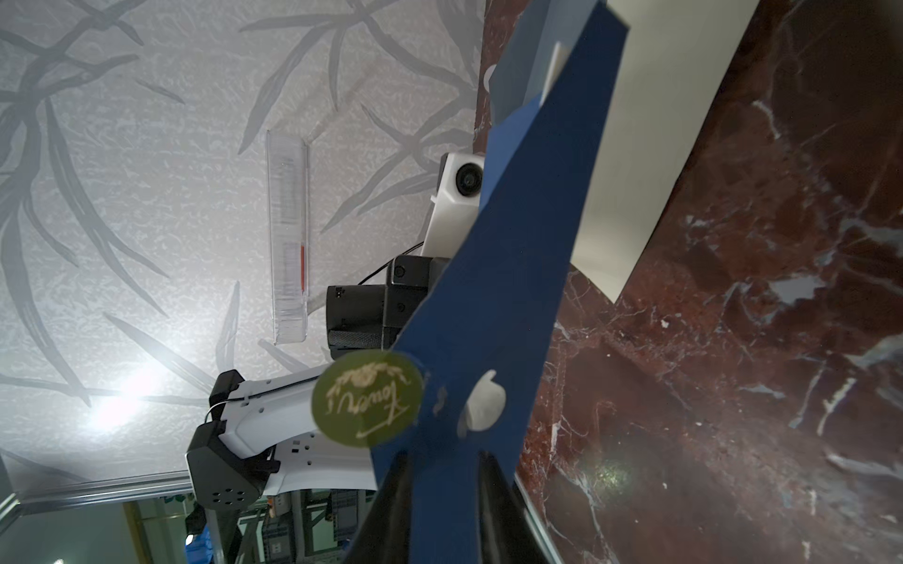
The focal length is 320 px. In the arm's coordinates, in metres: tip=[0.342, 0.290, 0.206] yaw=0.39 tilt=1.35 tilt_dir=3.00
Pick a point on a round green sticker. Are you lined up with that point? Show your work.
Round green sticker: pixel (368, 390)
Where the gripper would land if lowered vertically: (870, 413)
Gap right in the image ≈ 0.010 m (as if seen from straight overhead; perspective puts the point's pixel left of the landing spot)
Gap up in the image ≈ 0.024 m
Image right, in the arm's axes = (cos(yaw), sin(yaw)) = (cos(0.39), sin(0.39)) = (0.925, 0.380)
Image up, in the arm's axes = (-sin(yaw), cos(yaw)) = (-0.380, 0.925)
Move = gap right × image right + gap up × image up = 0.010 × (0.925, 0.380) + 0.024 × (-0.380, 0.925) = (0.000, 0.026) m
New position = tip + move = (0.342, 0.290) + (0.000, 0.026) = (0.342, 0.316) m
Distance to move = √(0.000² + 0.026²) = 0.026 m
Lined up (within 0.02 m)? 0.026 ≥ 0.02, so no
